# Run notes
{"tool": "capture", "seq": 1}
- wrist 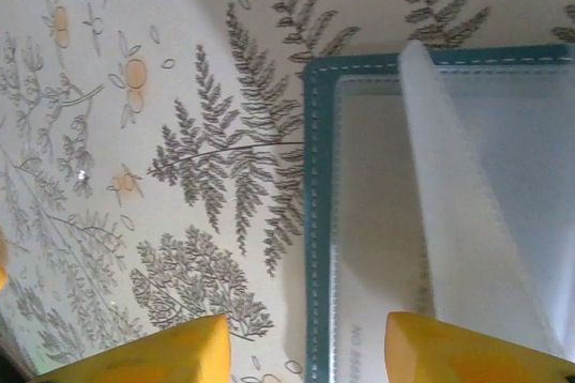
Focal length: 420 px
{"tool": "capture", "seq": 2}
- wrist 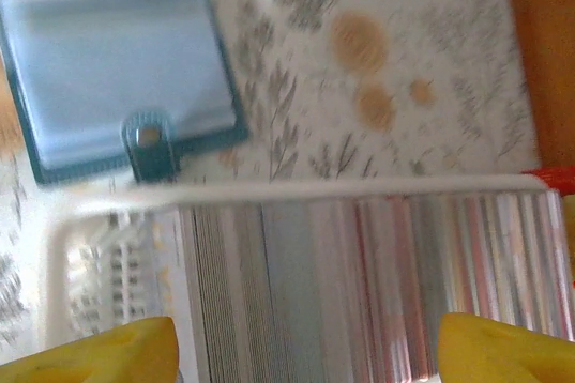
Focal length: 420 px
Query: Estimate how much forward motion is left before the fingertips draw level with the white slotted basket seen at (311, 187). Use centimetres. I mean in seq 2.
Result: Approximately 10.6 cm
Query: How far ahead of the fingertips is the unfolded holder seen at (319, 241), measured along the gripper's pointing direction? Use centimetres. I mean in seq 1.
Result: Approximately 3.0 cm
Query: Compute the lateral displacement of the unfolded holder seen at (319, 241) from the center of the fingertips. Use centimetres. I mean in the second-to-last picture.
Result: Right 0.4 cm
